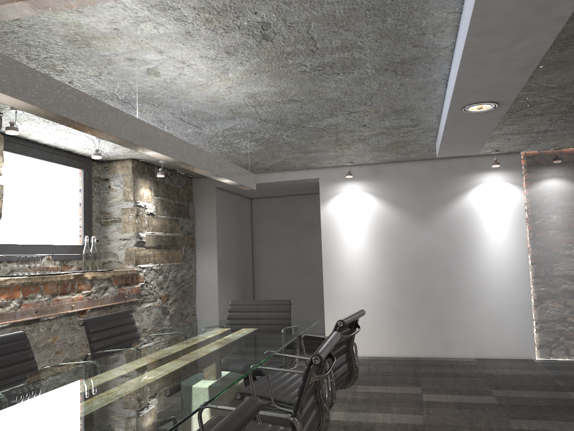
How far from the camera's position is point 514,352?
515 cm

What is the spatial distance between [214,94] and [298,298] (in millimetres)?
4565

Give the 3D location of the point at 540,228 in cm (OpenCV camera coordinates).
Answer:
(236, 12, 464)

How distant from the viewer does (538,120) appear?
13.0 ft

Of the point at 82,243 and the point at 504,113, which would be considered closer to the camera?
the point at 504,113

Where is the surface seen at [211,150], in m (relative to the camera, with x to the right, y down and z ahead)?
(-0.70, -0.61, 4.63)

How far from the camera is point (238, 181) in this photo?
10.5 ft

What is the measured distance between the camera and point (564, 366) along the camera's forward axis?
4088 millimetres

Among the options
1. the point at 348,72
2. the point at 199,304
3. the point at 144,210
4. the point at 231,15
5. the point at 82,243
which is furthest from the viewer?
the point at 199,304

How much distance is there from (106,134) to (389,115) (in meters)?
2.33

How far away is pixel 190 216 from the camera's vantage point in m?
6.00

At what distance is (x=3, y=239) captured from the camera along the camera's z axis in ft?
12.3

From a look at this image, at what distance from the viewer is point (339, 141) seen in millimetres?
4454

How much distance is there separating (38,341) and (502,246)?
174 inches

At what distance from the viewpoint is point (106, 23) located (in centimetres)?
209

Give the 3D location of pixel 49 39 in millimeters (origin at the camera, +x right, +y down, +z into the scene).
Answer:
(-1056, -785, 2212)

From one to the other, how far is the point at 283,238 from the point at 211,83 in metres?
4.55

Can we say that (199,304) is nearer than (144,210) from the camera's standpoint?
No

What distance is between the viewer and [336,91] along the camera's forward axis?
306 centimetres

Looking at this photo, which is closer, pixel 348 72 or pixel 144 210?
pixel 348 72

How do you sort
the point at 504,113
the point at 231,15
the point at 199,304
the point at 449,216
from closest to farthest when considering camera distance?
the point at 231,15 < the point at 504,113 < the point at 449,216 < the point at 199,304

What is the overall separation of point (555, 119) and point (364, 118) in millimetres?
1567

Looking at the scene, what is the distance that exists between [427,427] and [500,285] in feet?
8.08
